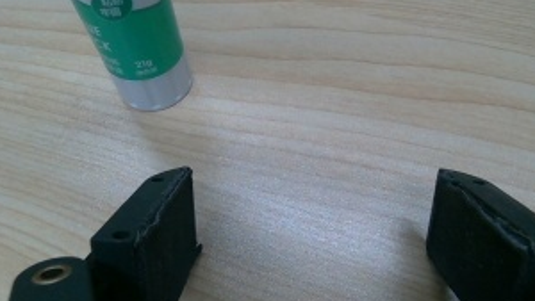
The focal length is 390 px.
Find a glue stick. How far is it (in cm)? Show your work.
Location: (134, 36)
Edges: (95, 47), (171, 8)
Size in the image = √((171 − 95)² + (47 − 8)²) = 85 px
True size ≈ 2.4 cm
Depth = focal length × true size ÷ size in the image = 390 × 2.4 ÷ 85 = 11.0 cm
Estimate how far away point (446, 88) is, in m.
0.134
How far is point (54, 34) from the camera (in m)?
0.146
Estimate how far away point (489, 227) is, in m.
0.069
